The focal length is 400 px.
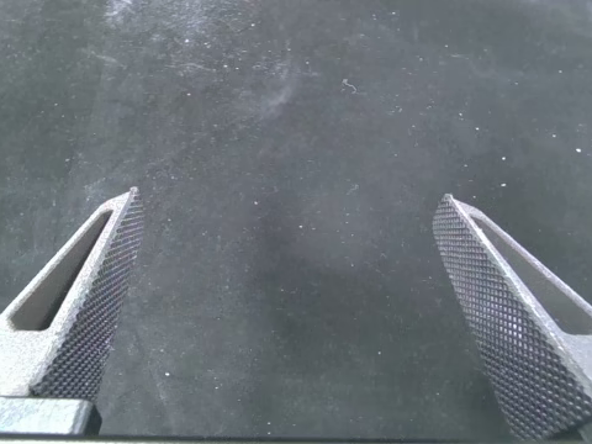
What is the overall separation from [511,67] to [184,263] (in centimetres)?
23.2

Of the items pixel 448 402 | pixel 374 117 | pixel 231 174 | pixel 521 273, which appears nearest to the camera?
pixel 521 273

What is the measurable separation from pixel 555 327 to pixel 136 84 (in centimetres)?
22.9

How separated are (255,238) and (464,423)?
0.415ft

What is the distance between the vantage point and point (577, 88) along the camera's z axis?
0.860 feet

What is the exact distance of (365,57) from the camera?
254mm

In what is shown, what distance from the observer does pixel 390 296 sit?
0.200m

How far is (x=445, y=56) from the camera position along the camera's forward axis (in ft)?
0.857

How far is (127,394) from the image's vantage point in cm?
17.1

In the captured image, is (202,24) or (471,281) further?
(202,24)

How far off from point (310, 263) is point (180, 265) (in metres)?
0.064

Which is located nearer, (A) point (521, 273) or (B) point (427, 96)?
(A) point (521, 273)

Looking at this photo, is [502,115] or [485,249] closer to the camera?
[485,249]

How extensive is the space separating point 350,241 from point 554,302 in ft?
0.387

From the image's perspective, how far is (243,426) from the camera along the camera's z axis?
0.172 m

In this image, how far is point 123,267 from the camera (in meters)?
0.107

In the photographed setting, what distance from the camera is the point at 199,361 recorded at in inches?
7.06

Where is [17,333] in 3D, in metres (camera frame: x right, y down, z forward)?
(-0.055, 0.022, 0.073)

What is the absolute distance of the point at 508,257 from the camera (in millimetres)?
107

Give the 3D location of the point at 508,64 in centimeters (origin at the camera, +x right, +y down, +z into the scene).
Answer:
(13.2, -9.8, 26.3)

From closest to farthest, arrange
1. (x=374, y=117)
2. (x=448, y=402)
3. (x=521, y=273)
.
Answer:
(x=521, y=273)
(x=448, y=402)
(x=374, y=117)

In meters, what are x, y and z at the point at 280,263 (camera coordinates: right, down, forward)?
(-0.008, 0.021, 0.200)

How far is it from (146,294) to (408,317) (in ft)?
0.416
